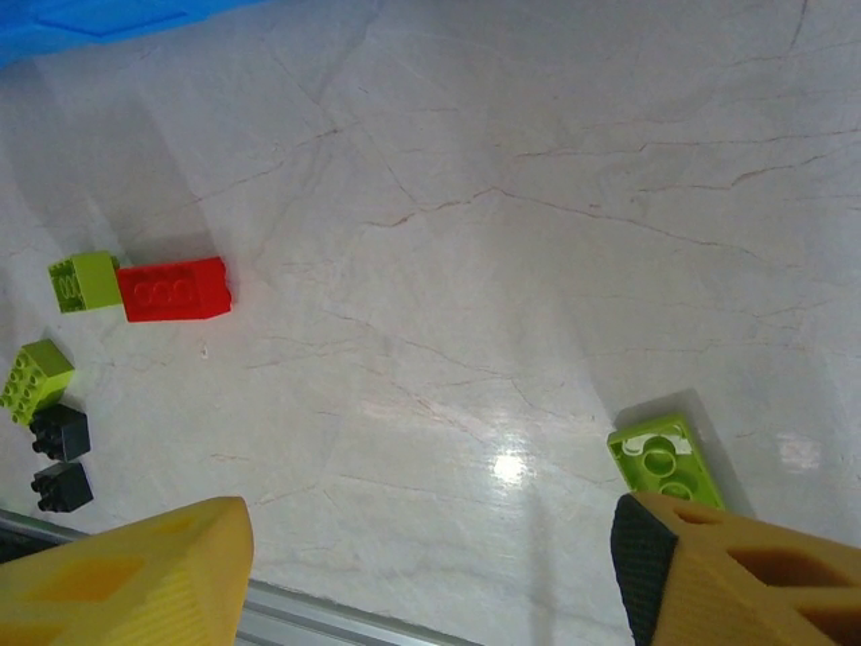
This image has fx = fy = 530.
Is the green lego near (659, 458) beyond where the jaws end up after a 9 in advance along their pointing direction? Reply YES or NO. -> NO.
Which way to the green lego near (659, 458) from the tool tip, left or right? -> Right.
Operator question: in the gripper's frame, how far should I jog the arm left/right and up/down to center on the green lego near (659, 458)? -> Right 3.8 in and down 2.9 in.
